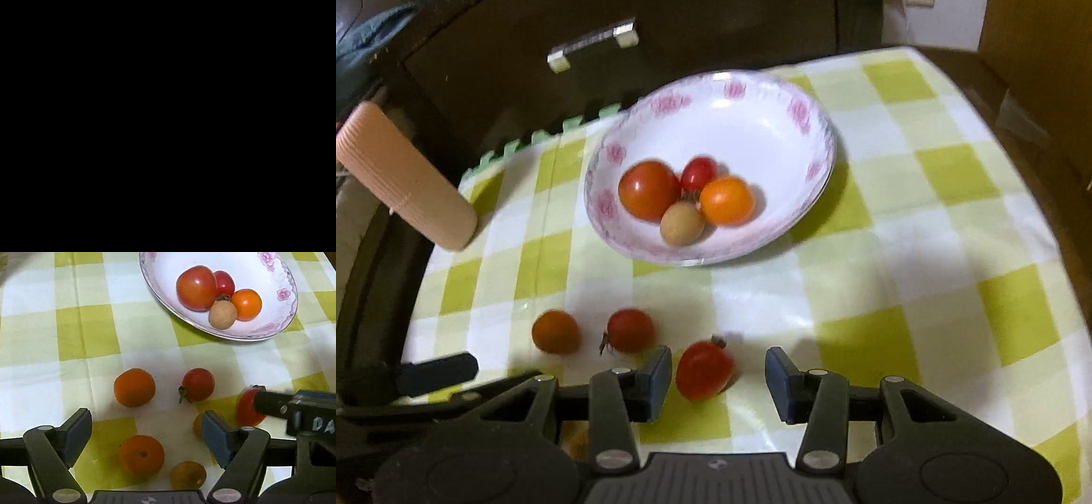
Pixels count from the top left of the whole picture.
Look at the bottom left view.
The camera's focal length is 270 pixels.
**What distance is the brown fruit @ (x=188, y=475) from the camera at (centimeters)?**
From where the picture was taken, the brown fruit @ (x=188, y=475) is about 18.3 centimeters away.

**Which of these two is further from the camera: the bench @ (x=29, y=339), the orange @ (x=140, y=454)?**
Of the bench @ (x=29, y=339) and the orange @ (x=140, y=454), the one with the larger depth is the bench.

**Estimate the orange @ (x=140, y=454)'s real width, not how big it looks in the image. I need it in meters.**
In reality, the orange @ (x=140, y=454) is 0.034 meters wide.

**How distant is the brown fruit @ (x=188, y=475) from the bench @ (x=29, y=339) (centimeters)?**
The segment joining the bench @ (x=29, y=339) and the brown fruit @ (x=188, y=475) has a length of 17.9 centimeters.

